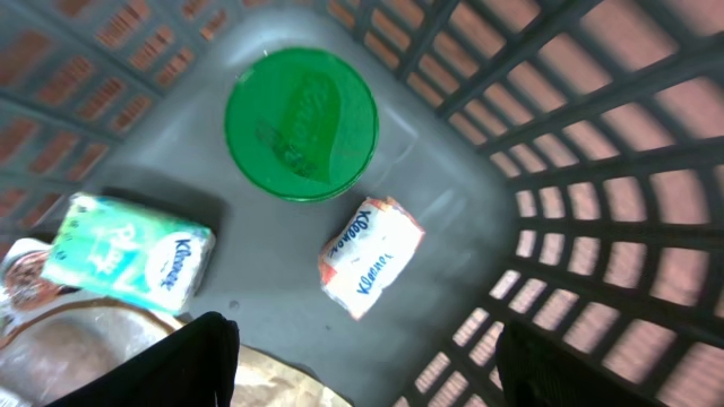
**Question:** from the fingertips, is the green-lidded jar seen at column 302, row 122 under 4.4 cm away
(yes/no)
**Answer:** No

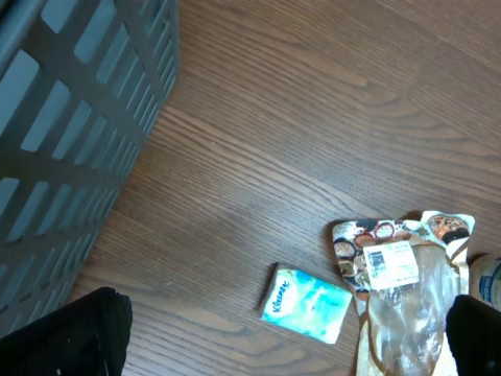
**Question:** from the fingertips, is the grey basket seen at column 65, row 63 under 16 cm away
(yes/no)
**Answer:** Yes

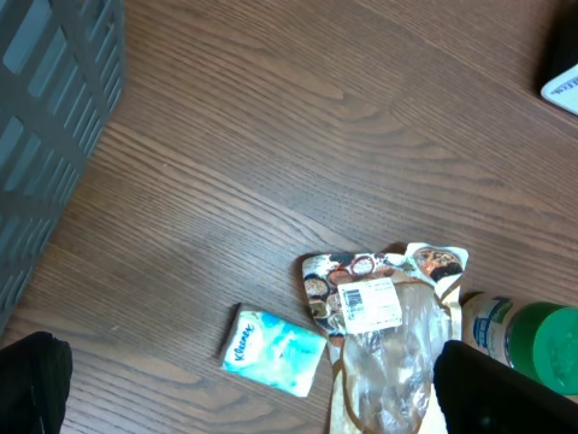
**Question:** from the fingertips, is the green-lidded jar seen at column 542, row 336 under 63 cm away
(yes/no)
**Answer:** Yes

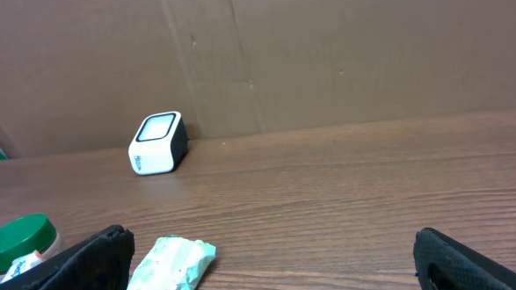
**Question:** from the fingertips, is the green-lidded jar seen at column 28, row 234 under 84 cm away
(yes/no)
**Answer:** Yes

